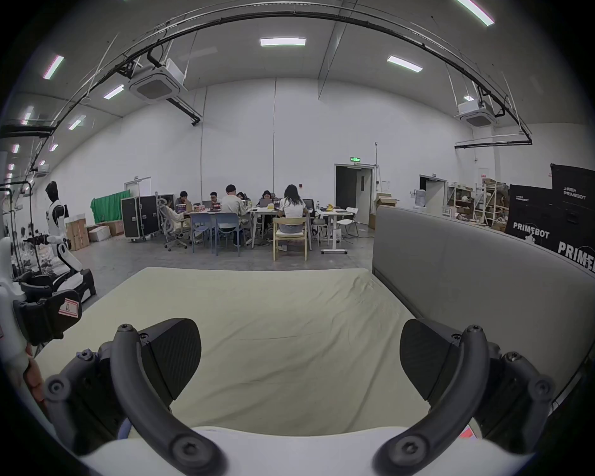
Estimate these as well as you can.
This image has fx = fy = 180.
Q: Work out whether pixel x=235, y=199 or pixel x=358, y=131 is the more distant one.
A: When pixel x=235, y=199 and pixel x=358, y=131 are compared by camera distance, the farther is pixel x=358, y=131.
Q: Say the depth of pixel x=184, y=118. Use meters.
A: From the viewpoint of this photo, pixel x=184, y=118 is 4.84 meters away.
Q: Estimate the camera's range to pixel x=203, y=135. Use meters.
A: Pixel x=203, y=135 is at a depth of 5.10 meters.
Q: Depth reading at pixel x=364, y=129 in meters?
A: From where the picture was taken, pixel x=364, y=129 is about 5.40 meters away.
Q: i need the depth for pixel x=236, y=99
Use meters.
A: Pixel x=236, y=99 lies at roughly 4.88 meters from the camera.
Q: Depth of pixel x=373, y=116 from the viewer in meters?
A: The estimated depth of pixel x=373, y=116 from the camera is 5.28 meters.
